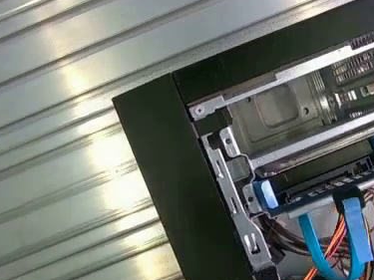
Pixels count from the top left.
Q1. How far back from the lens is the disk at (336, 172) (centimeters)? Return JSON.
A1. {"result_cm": 22.8}

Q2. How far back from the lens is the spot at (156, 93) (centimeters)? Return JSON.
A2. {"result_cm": 21.4}

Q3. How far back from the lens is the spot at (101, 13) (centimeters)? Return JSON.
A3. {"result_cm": 39.1}

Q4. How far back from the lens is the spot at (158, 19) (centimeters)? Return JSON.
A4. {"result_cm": 38.8}

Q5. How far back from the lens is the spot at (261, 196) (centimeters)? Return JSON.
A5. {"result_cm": 22.2}

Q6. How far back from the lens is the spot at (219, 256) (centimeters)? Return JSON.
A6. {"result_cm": 21.4}

